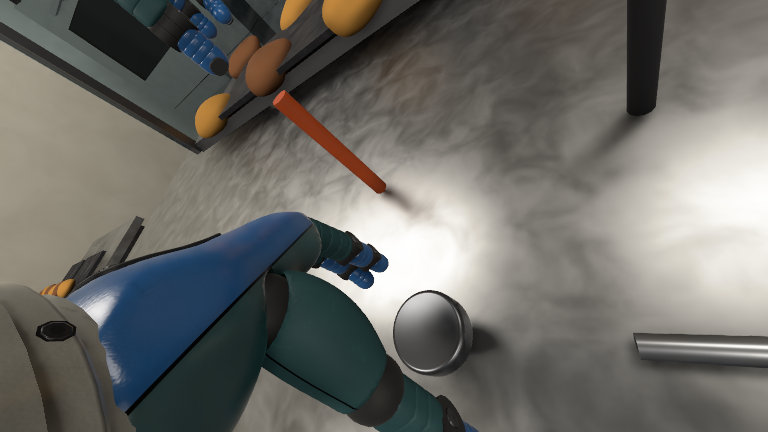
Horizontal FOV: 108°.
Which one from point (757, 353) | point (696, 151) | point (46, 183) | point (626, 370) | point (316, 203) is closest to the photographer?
point (757, 353)

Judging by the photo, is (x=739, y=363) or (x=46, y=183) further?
(x=46, y=183)

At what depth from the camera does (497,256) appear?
10.58 inches

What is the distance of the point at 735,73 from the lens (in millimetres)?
224

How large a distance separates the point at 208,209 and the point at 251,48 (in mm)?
636

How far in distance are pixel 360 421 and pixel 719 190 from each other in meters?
0.277

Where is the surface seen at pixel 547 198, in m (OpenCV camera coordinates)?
(0.153, -0.016, 0.266)

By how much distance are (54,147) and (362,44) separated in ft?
9.555

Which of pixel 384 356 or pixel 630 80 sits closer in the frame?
pixel 384 356

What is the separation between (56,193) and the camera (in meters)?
2.167

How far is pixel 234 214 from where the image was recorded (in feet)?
2.291

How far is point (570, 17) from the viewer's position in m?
0.352

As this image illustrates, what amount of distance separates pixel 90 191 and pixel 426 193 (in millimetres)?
3143

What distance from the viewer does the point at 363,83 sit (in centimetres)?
61.0

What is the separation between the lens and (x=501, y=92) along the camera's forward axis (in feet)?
1.188

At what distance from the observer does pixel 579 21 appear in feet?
1.117

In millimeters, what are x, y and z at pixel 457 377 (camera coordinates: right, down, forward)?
(62, 137, 241)

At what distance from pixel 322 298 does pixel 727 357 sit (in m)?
0.223

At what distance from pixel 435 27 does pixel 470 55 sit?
0.155m

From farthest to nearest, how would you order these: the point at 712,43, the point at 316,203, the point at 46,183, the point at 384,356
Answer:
the point at 46,183
the point at 316,203
the point at 712,43
the point at 384,356

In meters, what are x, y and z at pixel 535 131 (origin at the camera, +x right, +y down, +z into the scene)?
(0.163, -0.091, 0.307)

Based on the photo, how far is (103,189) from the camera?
2.388m

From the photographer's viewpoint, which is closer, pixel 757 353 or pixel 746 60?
pixel 757 353
